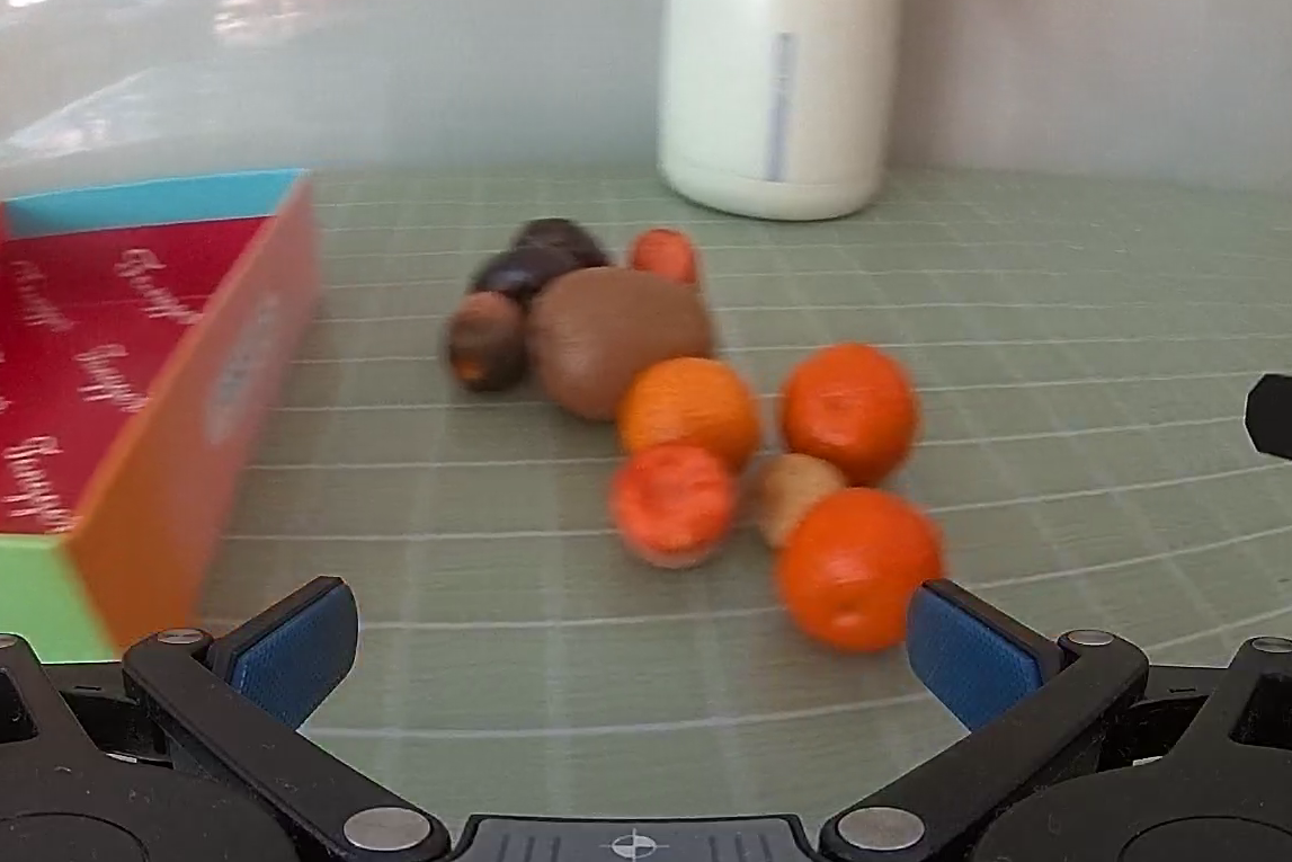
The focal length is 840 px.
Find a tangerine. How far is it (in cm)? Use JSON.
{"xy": [856, 580], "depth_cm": 17.6}
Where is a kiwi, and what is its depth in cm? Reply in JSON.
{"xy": [620, 338], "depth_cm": 25.0}
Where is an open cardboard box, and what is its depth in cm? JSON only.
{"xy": [17, 383], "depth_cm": 27.2}
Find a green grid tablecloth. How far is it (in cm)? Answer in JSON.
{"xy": [1143, 327], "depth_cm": 34.5}
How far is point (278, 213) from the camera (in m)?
0.276
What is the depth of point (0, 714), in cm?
7.0
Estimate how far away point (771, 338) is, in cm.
32.5
